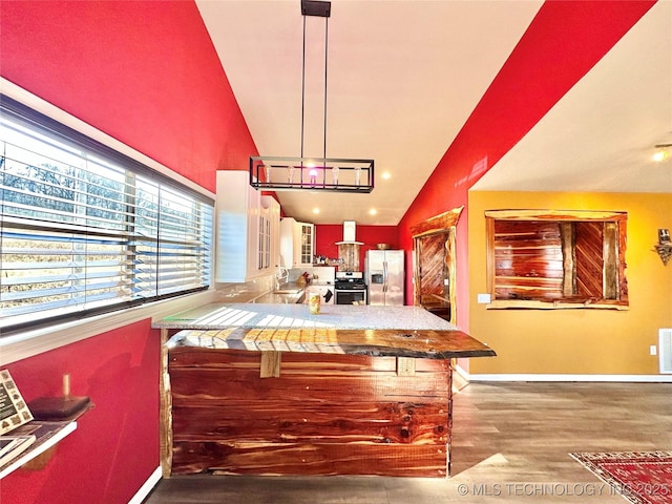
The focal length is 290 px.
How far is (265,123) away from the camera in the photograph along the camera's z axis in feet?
12.3

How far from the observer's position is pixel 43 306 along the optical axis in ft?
3.67

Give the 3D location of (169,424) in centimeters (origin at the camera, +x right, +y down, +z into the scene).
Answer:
(-109, 114, 194)

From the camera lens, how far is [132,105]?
158 centimetres

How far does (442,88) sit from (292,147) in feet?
6.88

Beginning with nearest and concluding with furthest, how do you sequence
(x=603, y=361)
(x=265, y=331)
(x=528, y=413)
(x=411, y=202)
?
(x=265, y=331) < (x=528, y=413) < (x=603, y=361) < (x=411, y=202)

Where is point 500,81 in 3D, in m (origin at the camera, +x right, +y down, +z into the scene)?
(1.64, -1.71, 2.95)

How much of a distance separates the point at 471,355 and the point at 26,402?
73.2 inches

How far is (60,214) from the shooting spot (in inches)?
45.2

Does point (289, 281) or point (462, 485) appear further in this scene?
point (289, 281)

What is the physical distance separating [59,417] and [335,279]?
6.02m

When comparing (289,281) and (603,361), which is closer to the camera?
(603,361)

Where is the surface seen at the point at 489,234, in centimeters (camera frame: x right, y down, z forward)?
(186, -21, 355)

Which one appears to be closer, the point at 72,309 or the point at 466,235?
the point at 72,309

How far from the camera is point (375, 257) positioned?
6.42 m

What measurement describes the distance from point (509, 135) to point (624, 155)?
1.08m

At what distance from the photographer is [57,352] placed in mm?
1146

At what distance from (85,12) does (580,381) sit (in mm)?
5315

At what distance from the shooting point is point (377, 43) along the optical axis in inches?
103

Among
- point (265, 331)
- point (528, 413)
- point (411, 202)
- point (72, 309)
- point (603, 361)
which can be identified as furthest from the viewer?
point (411, 202)

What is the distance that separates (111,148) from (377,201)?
512 centimetres

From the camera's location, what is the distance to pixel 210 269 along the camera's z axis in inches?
103

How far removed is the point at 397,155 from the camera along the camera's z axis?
178 inches
